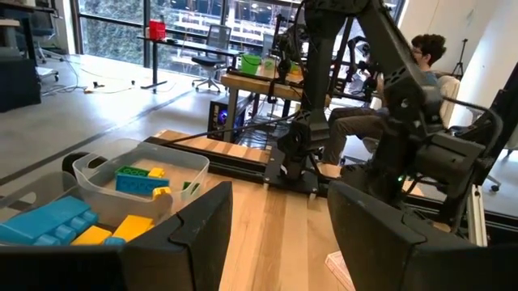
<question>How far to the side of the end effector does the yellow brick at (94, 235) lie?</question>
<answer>Roughly 233 mm to the left for the yellow brick at (94, 235).</answer>
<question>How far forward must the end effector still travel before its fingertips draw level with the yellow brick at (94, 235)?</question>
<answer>The yellow brick at (94, 235) is 188 mm ahead.</answer>
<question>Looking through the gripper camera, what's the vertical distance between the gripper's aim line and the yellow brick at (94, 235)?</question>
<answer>Jog 173 mm down.</answer>
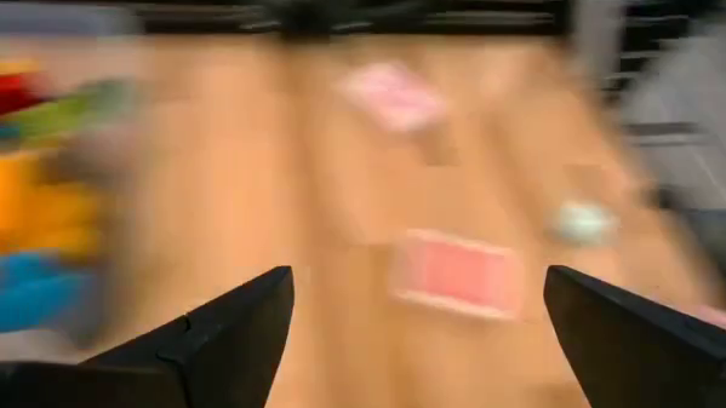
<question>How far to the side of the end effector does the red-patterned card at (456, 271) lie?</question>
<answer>Roughly 47 mm to the right for the red-patterned card at (456, 271).</answer>
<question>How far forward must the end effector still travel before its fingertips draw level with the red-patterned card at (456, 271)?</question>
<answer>The red-patterned card at (456, 271) is 212 mm ahead.</answer>
